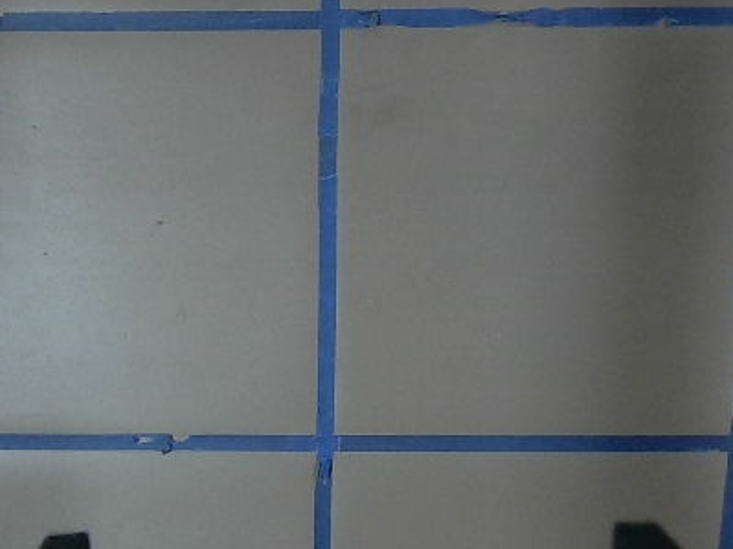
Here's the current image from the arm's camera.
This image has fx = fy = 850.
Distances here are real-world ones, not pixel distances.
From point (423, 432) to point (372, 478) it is 41 millimetres.
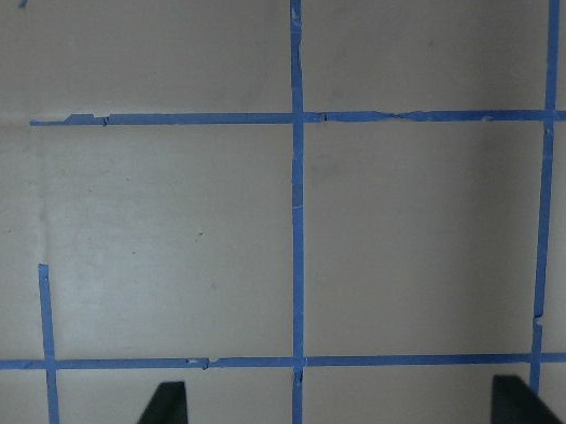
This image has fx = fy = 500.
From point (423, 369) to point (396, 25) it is 336 millimetres.
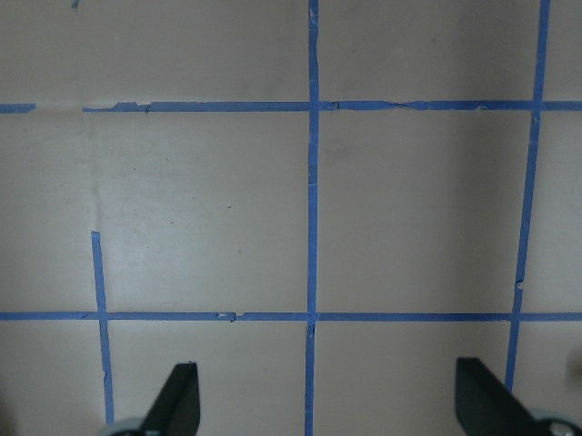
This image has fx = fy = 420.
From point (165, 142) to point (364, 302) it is 289 millimetres.
